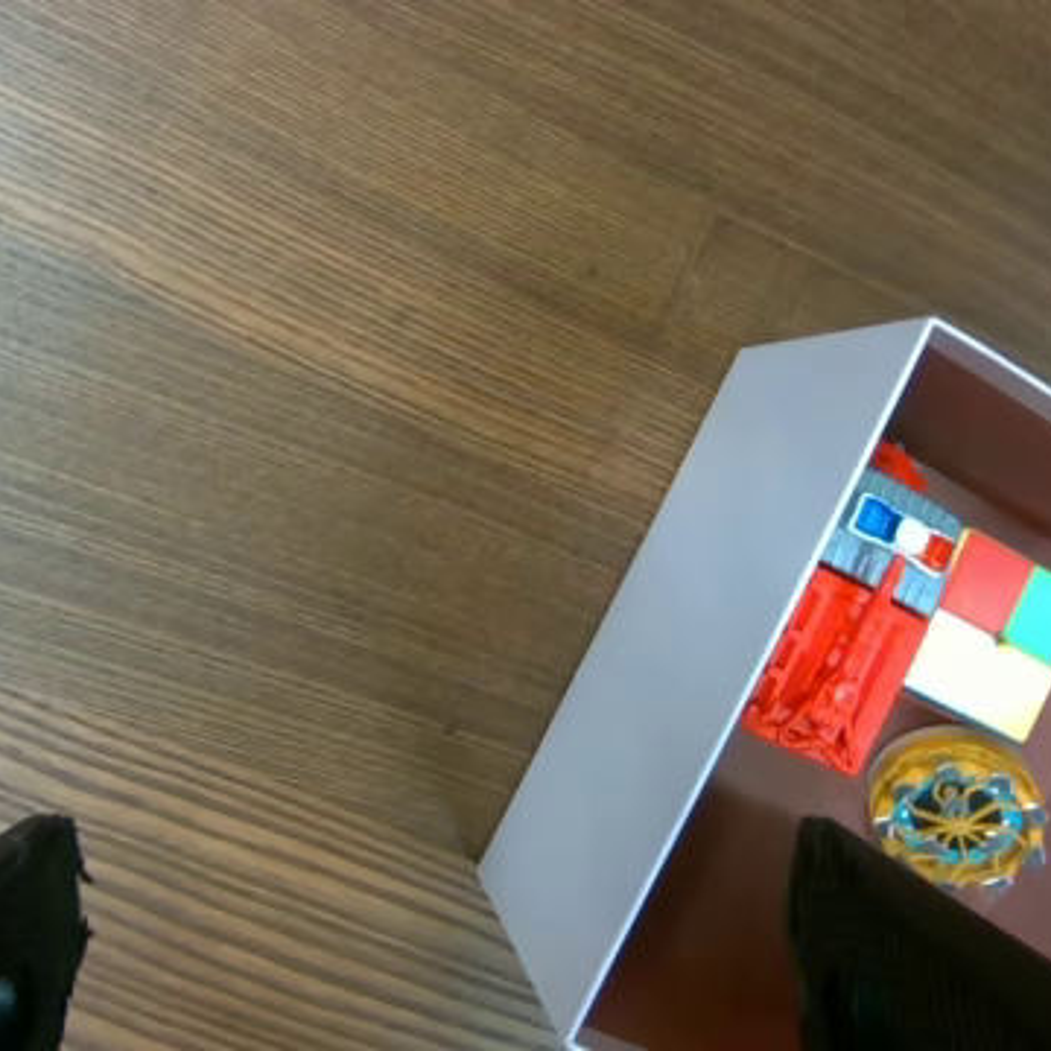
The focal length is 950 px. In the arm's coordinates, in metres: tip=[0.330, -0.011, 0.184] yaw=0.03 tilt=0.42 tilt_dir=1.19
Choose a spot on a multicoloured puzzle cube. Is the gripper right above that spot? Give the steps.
Multicoloured puzzle cube: pixel (1011, 611)
Where the gripper would land: (322, 589)
Offset right in the picture ≈ 0.194 m
Offset up in the picture ≈ -0.002 m
Picture right, in the arm's axes = (cos(yaw), sin(yaw)) = (cos(0.03), sin(0.03)) = (1.000, 0.030)
Picture up, in the arm's axes = (-sin(yaw), cos(yaw)) = (-0.030, 1.000)
Move = offset right × picture right + offset up × picture up = 0.194 × (1.000, 0.030) + (-0.002) × (-0.030, 1.000) = (0.194, 0.004) m
Goal = tip + move = (0.330, -0.011) + (0.194, 0.004) = (0.524, -0.007) m
Distance to move = √(0.194² + 0.004²) = 0.194 m
Lined up (within 0.02 m)? 0.194 ≥ 0.02, so no
